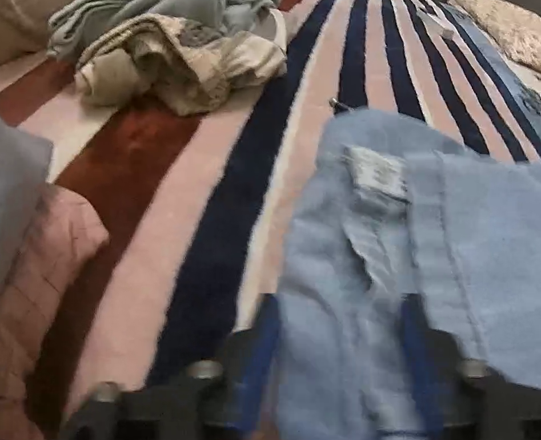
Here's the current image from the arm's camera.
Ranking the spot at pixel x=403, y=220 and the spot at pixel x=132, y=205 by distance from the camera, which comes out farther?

the spot at pixel x=132, y=205

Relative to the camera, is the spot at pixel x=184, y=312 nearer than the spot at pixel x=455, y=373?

no

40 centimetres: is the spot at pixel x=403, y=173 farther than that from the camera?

no

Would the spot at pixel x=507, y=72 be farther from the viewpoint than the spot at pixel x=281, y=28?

yes

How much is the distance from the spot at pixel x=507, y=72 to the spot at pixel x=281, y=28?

51.0 centimetres

